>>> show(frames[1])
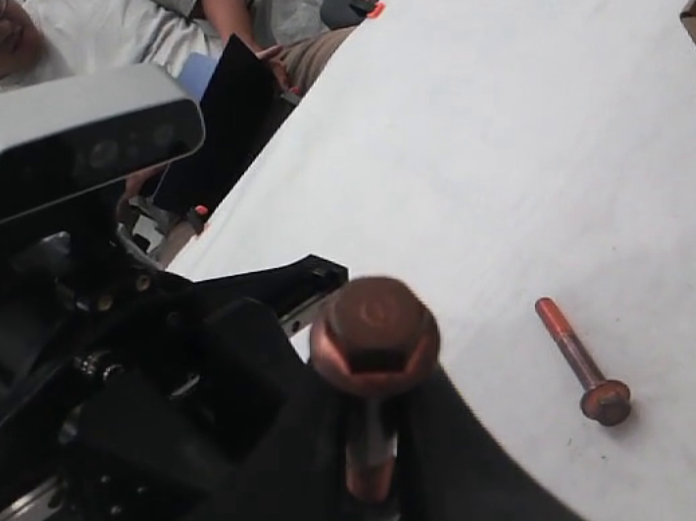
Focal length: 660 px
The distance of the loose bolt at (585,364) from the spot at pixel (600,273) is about 5 centimetres.
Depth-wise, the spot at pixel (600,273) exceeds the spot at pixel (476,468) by 22 centimetres.
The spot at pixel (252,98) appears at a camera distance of 97 centimetres.
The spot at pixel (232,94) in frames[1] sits 94 centimetres from the camera.
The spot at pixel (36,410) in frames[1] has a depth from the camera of 14 centimetres.
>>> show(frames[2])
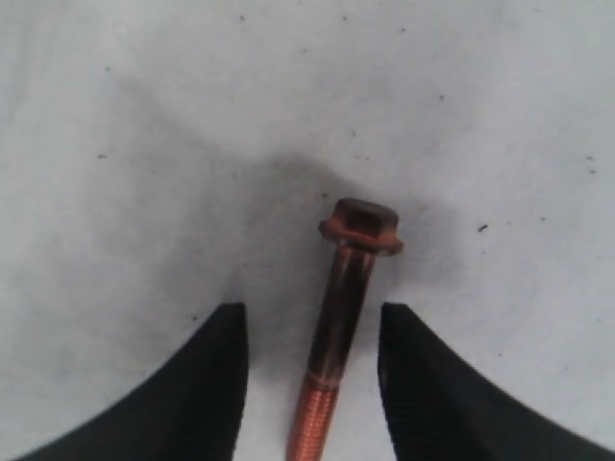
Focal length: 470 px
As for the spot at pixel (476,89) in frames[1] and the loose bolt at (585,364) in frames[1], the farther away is the spot at pixel (476,89) in frames[1].
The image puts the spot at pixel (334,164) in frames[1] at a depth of 55 centimetres.
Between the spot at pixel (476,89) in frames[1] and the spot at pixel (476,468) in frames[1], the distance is 40 centimetres.
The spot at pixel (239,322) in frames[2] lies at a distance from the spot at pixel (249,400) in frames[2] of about 3 centimetres.
